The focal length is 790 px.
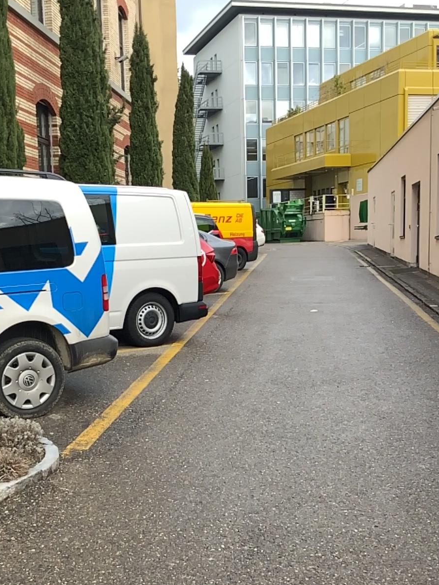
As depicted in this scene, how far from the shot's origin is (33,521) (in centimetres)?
388

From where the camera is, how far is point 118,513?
4.00 meters

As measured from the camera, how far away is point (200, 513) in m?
4.01

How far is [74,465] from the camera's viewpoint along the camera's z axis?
4727mm

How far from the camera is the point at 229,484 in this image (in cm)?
442

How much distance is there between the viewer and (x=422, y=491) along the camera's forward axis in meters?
4.30

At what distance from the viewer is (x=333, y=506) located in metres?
4.09

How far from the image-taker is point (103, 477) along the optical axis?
14.9 feet

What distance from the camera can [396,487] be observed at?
4.35 metres
